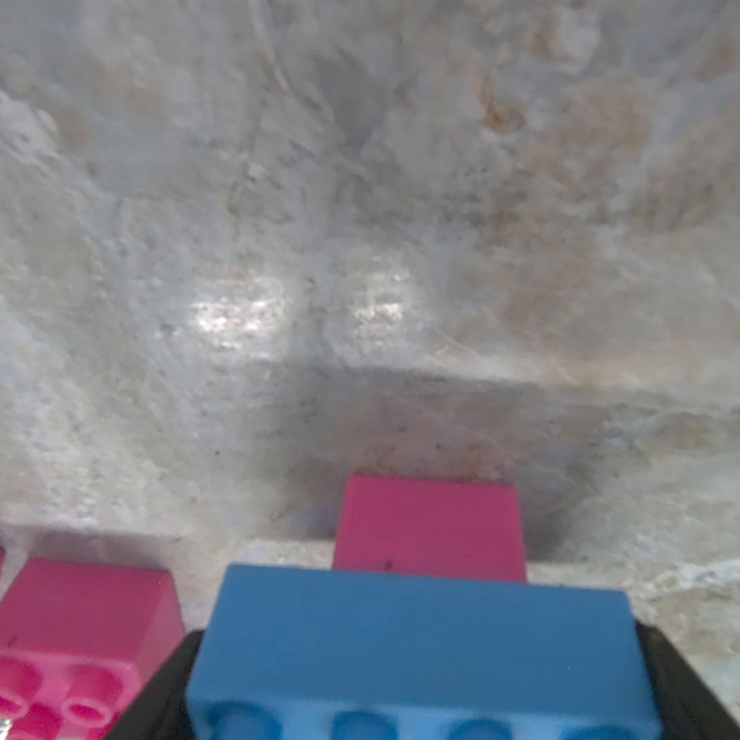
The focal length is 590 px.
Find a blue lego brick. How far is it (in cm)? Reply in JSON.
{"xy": [363, 671], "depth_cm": 7.9}
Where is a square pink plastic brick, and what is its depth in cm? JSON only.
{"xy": [81, 631], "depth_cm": 11.8}
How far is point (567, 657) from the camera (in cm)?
8.4
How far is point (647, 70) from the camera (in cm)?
7.4
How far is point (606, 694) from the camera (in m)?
0.08
